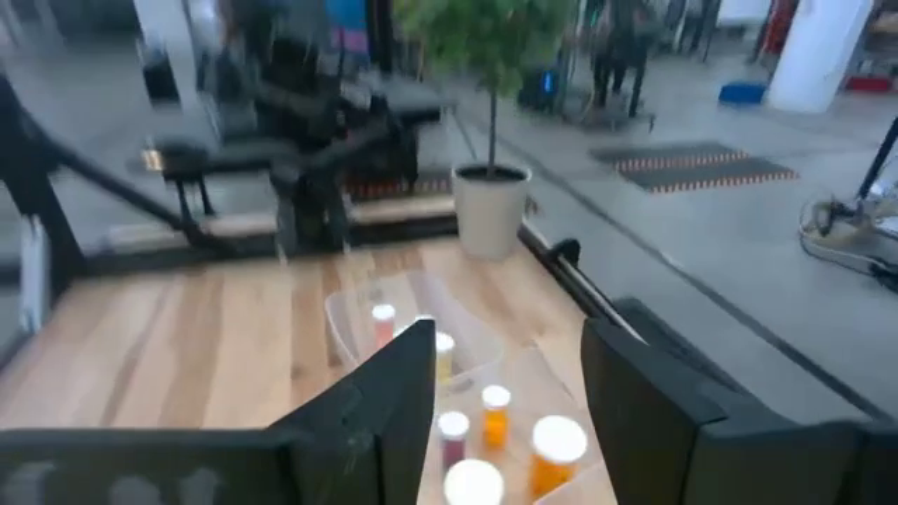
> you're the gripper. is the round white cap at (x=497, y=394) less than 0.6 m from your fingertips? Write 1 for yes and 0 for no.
1
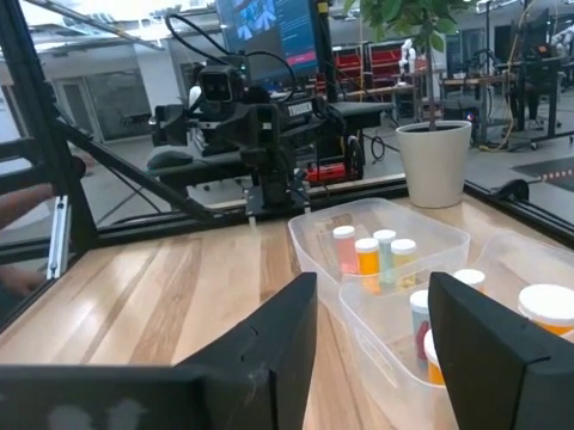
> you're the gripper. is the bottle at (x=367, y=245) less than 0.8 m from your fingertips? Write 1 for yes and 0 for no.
1
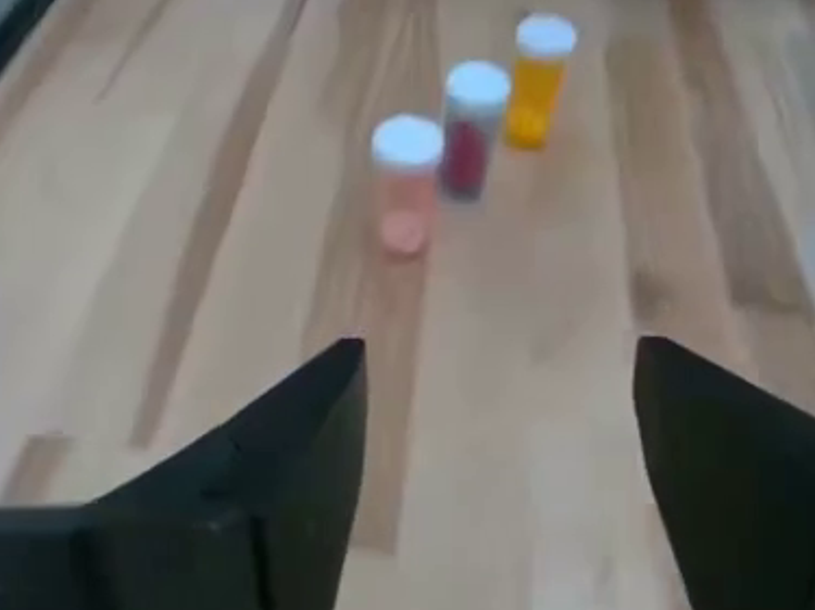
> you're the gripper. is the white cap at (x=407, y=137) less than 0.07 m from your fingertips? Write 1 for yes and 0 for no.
0
